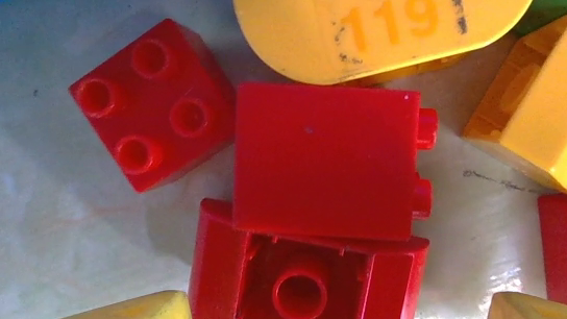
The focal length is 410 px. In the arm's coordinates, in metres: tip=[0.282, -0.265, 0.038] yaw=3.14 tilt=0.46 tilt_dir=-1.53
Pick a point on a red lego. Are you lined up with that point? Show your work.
Red lego: pixel (323, 301)
Where the gripper would land: (338, 279)
Offset right in the picture ≈ -0.003 m
Offset up in the picture ≈ -0.005 m
Picture right, in the arm's axes = (cos(yaw), sin(yaw)) = (cos(3.14), sin(3.14)) = (-1.000, 0.002)
Picture up, in the arm's axes = (-sin(yaw), cos(yaw)) = (-0.002, -1.000)
Move = offset right * picture right + offset up * picture up = -0.003 * (-1.000, 0.002) + (-0.005) * (-0.002, -1.000) = (0.003, 0.005) m
New position = tip + move = (0.282, -0.265) + (0.003, 0.005) = (0.285, -0.260) m
Length of the move = sqrt(0.003^2 + 0.005^2) = 0.006 m
Lined up (within 0.02 m)? 0.006 < 0.02, so yes
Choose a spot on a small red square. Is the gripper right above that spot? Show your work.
Small red square: pixel (327, 153)
Where the gripper would land: (338, 279)
Offset right in the picture ≈ -0.002 m
Offset up in the picture ≈ 0.031 m
Picture right, in the arm's axes = (cos(yaw), sin(yaw)) = (cos(3.14), sin(3.14)) = (-1.000, 0.002)
Picture up, in the arm's axes = (-sin(yaw), cos(yaw)) = (-0.002, -1.000)
Move = offset right * picture right + offset up * picture up = -0.002 * (-1.000, 0.002) + 0.031 * (-0.002, -1.000) = (0.002, -0.031) m
New position = tip + move = (0.282, -0.265) + (0.002, -0.031) = (0.284, -0.296) m
Length of the move = sqrt(0.002^2 + (-0.031)^2) = 0.031 m
Lined up (within 0.02 m)? 0.031 >= 0.02, so no
